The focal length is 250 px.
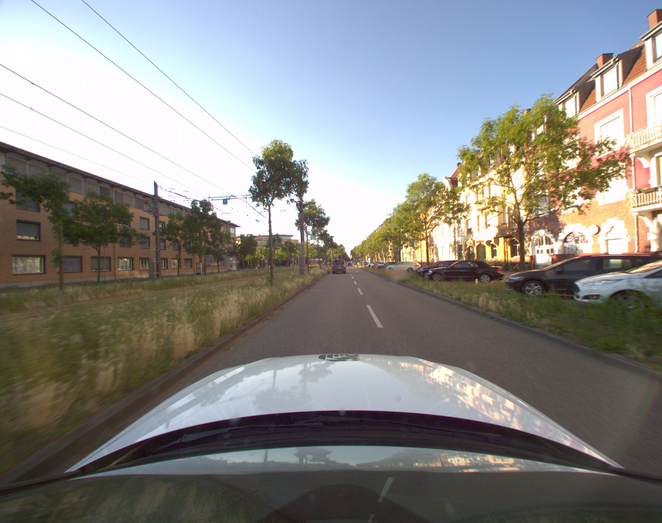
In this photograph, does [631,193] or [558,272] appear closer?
[558,272]

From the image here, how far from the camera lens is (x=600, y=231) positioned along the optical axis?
1647 cm

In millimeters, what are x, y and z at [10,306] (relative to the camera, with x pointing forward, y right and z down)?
(8959, -11778, 1671)

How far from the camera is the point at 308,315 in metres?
7.14

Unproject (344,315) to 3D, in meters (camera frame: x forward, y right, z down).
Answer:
(7.12, 0.25, 1.57)

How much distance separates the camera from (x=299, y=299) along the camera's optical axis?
1026cm

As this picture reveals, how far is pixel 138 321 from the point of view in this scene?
3.81 metres

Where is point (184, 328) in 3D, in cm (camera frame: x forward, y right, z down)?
(406, -248, 111)

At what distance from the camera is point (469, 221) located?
33671 mm

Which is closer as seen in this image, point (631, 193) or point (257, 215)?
point (631, 193)

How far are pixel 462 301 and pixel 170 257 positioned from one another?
173 ft

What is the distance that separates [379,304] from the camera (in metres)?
8.80

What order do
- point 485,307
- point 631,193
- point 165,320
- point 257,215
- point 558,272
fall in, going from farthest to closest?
point 257,215
point 631,193
point 558,272
point 485,307
point 165,320

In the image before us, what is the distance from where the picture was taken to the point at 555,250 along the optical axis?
19942mm

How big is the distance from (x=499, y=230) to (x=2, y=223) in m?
49.5

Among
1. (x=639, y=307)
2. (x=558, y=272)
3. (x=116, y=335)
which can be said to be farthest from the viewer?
(x=558, y=272)

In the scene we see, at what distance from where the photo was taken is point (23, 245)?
25.6 m

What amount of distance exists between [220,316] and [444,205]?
72.9 feet

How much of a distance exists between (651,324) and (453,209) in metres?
19.8

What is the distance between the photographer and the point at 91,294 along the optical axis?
40.5ft

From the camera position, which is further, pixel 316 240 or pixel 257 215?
pixel 316 240

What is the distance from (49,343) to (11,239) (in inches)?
1413

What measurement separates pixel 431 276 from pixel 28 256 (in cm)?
3999
